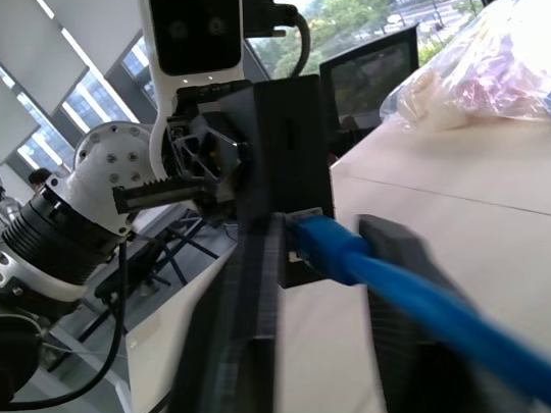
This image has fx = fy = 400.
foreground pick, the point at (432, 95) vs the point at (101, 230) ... The point at (101, 230)
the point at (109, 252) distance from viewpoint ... 25.5 cm
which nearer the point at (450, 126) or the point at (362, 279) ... The point at (362, 279)
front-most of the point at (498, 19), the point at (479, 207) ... The point at (479, 207)
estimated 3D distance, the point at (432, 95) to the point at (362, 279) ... 55.2 cm
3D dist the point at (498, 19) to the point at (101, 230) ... 49.1 cm
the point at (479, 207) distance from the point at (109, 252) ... 32.2 cm
